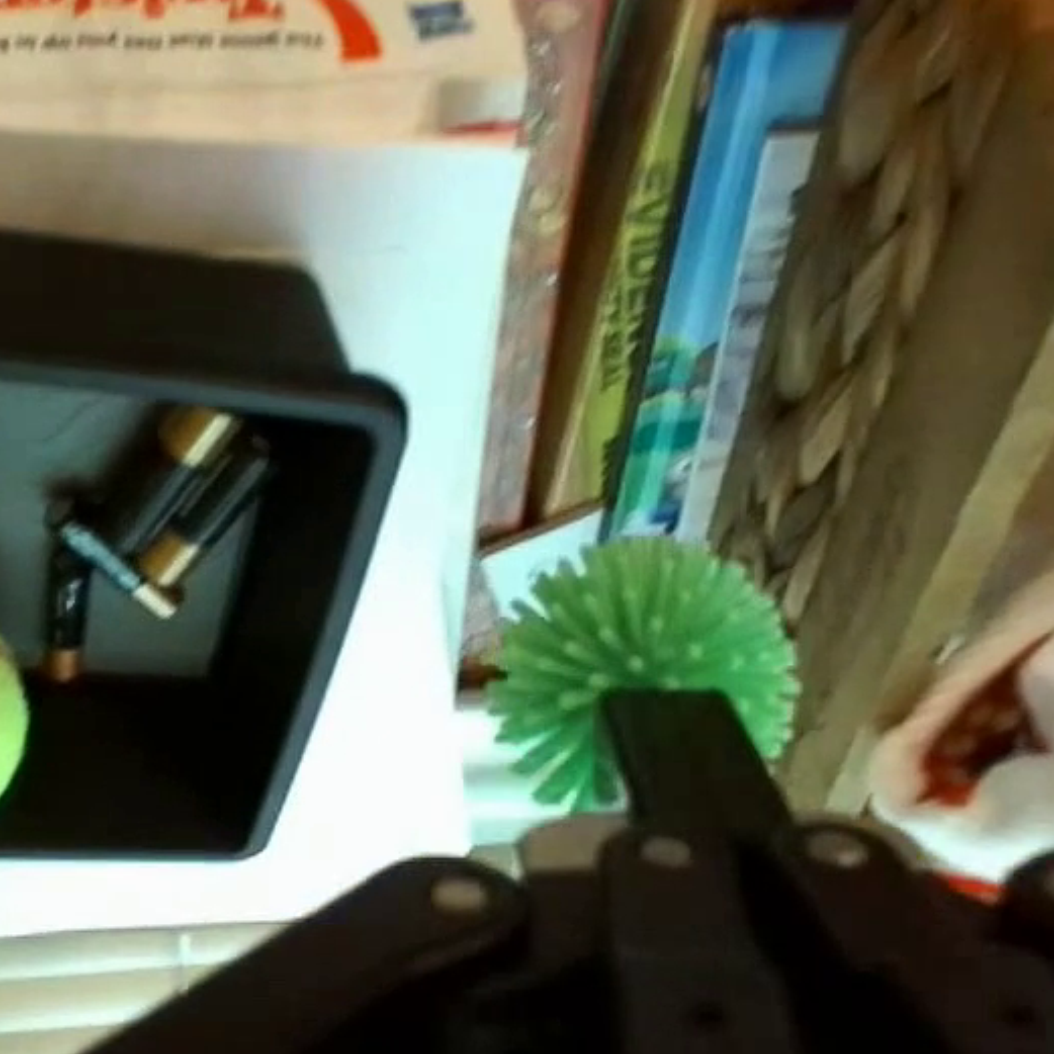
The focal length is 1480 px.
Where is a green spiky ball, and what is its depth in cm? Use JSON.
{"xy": [646, 618], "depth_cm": 17.6}
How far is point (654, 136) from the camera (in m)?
0.363
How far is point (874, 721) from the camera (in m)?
0.341
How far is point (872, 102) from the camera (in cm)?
32.3
